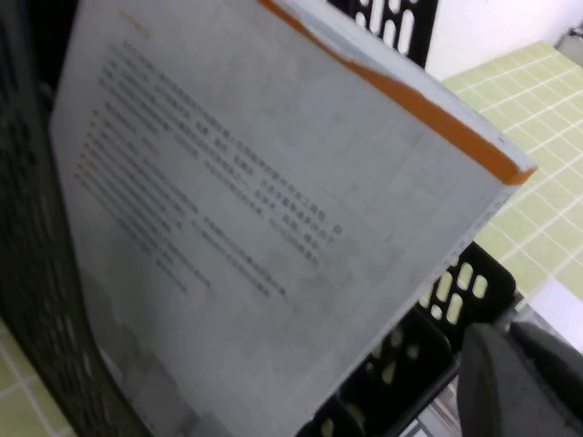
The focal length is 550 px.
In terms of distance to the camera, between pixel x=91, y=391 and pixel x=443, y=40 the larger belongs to pixel x=443, y=40.
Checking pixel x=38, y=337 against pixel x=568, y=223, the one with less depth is pixel x=38, y=337.
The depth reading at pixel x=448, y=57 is 723 mm.
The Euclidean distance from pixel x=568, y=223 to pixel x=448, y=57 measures 258 mm.
